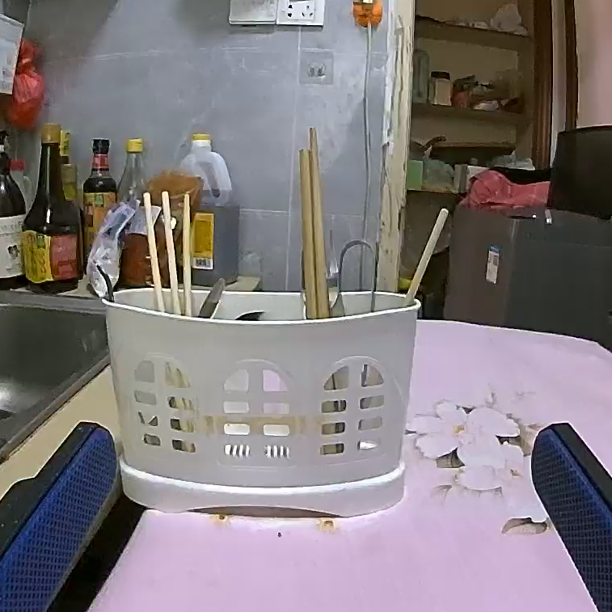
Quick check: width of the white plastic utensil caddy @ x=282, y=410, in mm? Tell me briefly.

Side to side, the width of the white plastic utensil caddy @ x=282, y=410 is about 174 millimetres.

